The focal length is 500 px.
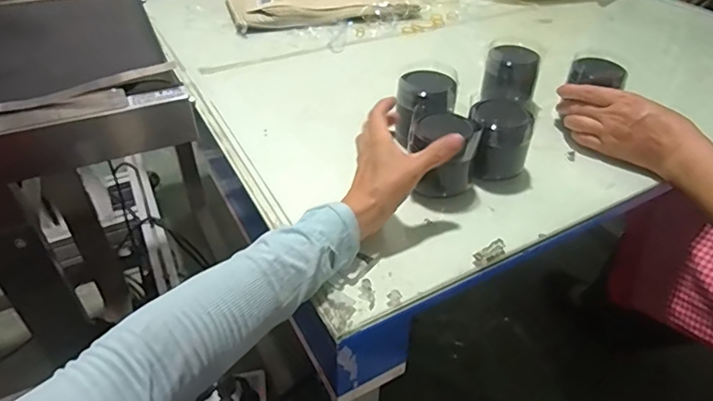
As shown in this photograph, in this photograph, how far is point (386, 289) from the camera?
0.420 m

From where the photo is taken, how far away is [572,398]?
36.79 inches

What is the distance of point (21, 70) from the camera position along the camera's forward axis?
1.655 feet

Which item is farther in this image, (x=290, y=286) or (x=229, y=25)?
(x=229, y=25)

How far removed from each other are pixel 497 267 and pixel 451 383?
0.650 m

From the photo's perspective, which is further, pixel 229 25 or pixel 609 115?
pixel 229 25

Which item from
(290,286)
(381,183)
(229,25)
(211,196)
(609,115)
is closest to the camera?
(290,286)

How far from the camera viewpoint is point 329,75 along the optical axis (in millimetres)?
710

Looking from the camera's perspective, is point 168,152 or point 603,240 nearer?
point 603,240

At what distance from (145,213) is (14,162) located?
0.719 metres

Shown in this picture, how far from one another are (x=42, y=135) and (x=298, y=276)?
0.860 feet

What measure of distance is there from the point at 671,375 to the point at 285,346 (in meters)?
0.695

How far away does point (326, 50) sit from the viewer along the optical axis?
2.542ft

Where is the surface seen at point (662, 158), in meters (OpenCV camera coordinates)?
(0.324, -0.045, 0.510)

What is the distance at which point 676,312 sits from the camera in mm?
643

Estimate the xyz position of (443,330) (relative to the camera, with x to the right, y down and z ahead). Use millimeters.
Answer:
(193, 285, 1106)

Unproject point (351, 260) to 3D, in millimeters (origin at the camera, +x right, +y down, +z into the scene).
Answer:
(-3, 51, 429)

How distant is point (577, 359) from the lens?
0.931m

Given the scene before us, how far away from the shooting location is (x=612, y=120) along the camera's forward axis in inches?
21.12

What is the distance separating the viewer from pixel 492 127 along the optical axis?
1.647 feet

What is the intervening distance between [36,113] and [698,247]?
2.461ft

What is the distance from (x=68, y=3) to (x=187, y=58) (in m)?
0.154

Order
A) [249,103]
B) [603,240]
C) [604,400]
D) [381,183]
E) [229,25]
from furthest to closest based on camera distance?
[603,240]
[604,400]
[229,25]
[249,103]
[381,183]
